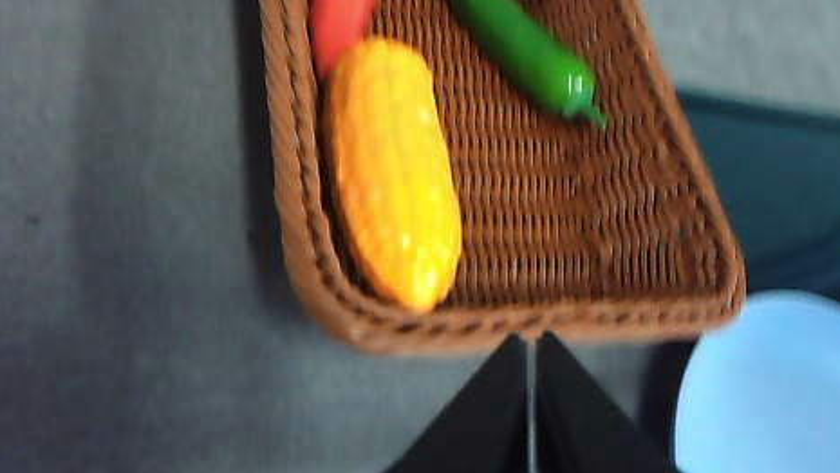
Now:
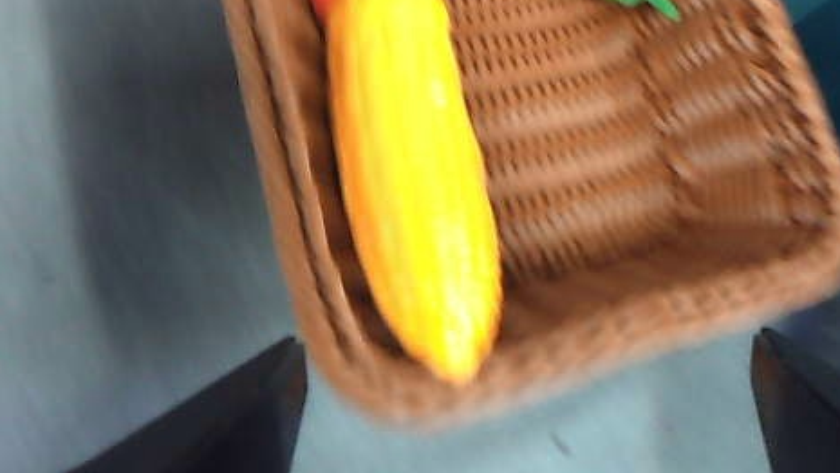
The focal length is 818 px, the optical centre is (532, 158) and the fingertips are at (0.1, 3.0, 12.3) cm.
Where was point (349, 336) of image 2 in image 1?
[330, 262]
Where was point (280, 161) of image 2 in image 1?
[293, 133]
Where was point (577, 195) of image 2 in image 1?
[515, 255]
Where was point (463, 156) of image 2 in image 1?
[439, 157]
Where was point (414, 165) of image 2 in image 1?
[402, 155]
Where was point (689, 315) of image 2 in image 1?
[609, 321]
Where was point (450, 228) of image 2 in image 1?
[430, 193]
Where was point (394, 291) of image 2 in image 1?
[374, 239]
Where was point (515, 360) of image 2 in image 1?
[464, 319]
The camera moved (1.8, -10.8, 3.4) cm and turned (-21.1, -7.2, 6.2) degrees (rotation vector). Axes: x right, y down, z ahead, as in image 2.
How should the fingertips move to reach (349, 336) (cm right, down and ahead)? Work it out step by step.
In image 1: (330, 262)
Lens distortion: small
Without the rotation = (330, 262) rotated by (21.1, 7.2, -6.2) degrees = (431, -27)
Parallax in y = -27 - 336 = -363 px
Pixels from centre = -27 - 158 = -185 px
Depth = (focal length · move down - pixels from centre · move ahead) / parallax = (818 · (-10.8) - (-185) · 3.4) / (-363) = (-8834.4 - (-629)) / (-363) = -8205.4 / (-363) = 22.6 cm
Right of the camera = (x - centre x) · depth / focal length = (349 - 532) · 22.6 / 818 = -5.1 cm
Down from the camera = (y - centre y) · depth / focal length = (336 - 158) · 22.6 / 818 = 4.9 cm
Offset = (right, down, depth) - fingertips = (-5.1, 4.9, 22.6) - (0.1, 3.0, 12.3) = (-5.2, 1.9, 10.3) cm
Between the fingers? no
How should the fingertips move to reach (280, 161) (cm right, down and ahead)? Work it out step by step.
In image 1: (293, 133)
Lens distortion: small
Without the rotation = (293, 133) rotated by (21.1, 7.2, -6.2) degrees = (370, -158)
Parallax in y = -158 - 161 = -319 px
Pixels from centre = -158 - 158 = -316 px
Depth = (focal length · move down - pixels from centre · move ahead) / parallax = (818 · (-10.8) - (-316) · 3.4) / (-319) = (-8834.4 - (-1074.4)) / (-319) = -7760 / (-319) = 24.3 cm
Right of the camera = (x - centre x) · depth / focal length = (280 - 532) · 24.3 / 818 = -7.5 cm
Down from the camera = (y - centre y) · depth / focal length = (161 - 158) · 24.3 / 818 = 0.1 cm
Offset = (right, down, depth) - fingertips = (-7.5, 0.1, 24.3) - (0.1, 3.0, 12.3) = (-7.6, -2.9, 12.0) cm
Between the fingers? no
